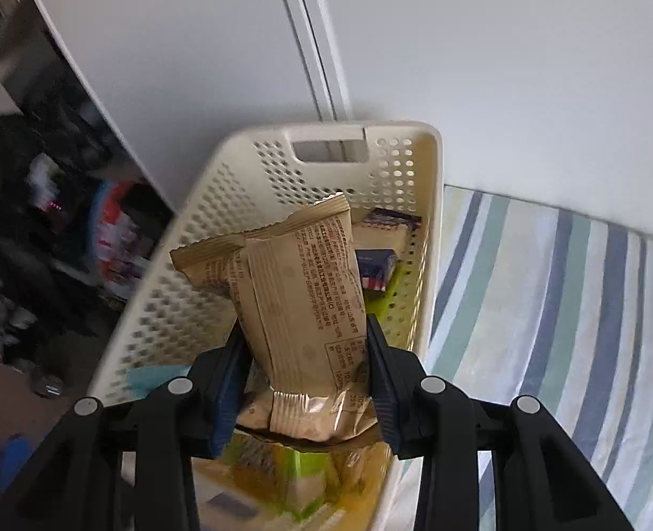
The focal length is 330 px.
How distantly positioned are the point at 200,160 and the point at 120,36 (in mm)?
233

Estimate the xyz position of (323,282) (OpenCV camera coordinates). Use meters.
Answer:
(-0.001, 0.006, 0.107)

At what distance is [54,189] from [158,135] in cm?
84.0

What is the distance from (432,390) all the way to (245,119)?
1.193 feet

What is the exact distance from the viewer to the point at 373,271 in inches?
8.68

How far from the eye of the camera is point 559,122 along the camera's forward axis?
0.205m

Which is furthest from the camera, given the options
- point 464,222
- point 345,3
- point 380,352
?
point 464,222

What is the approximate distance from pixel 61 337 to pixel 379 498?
1864mm

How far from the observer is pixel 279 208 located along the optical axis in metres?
0.353

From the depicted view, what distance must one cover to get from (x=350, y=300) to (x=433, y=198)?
112 mm

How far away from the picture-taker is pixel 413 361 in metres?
0.097

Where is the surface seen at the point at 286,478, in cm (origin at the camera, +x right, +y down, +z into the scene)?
(-1.9, 11.3, 14.6)

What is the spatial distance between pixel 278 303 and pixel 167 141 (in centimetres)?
46.8

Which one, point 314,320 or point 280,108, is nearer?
point 314,320

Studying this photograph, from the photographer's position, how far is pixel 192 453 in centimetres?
6.8

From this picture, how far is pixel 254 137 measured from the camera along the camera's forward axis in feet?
0.916

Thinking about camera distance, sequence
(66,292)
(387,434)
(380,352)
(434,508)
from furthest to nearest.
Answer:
(66,292)
(380,352)
(387,434)
(434,508)

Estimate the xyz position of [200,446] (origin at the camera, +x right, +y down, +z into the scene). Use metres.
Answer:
(-0.030, 0.045, 0.068)

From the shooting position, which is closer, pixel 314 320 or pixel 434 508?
pixel 434 508

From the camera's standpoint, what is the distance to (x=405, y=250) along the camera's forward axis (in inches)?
10.80

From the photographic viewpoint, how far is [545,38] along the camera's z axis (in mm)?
154

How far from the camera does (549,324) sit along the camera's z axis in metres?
0.229
